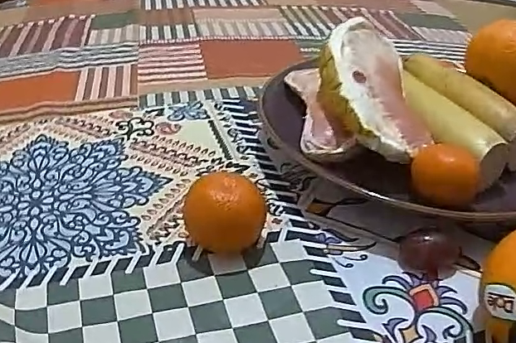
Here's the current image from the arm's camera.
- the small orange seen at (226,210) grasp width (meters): 0.036
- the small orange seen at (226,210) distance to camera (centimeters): 21.5
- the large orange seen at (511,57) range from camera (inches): 10.6
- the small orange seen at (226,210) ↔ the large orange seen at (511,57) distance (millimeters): 202
